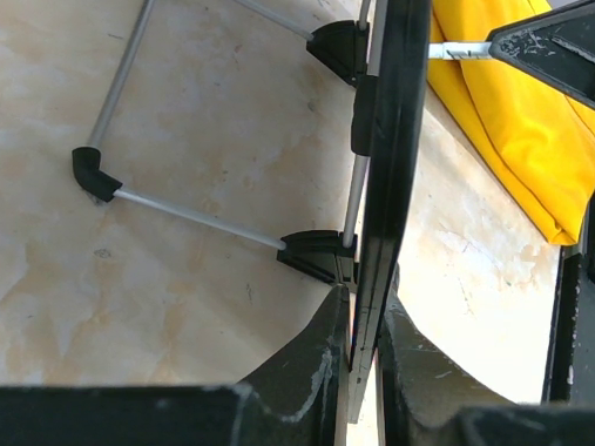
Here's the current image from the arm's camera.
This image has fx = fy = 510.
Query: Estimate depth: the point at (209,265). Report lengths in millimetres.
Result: Approximately 249mm.
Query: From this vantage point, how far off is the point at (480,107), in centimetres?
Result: Approximately 41cm.
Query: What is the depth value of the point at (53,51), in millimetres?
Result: Approximately 248mm.
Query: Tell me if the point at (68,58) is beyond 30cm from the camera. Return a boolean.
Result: False
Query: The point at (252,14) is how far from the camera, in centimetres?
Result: Approximately 34cm.
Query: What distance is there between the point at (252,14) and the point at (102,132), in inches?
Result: Approximately 6in.
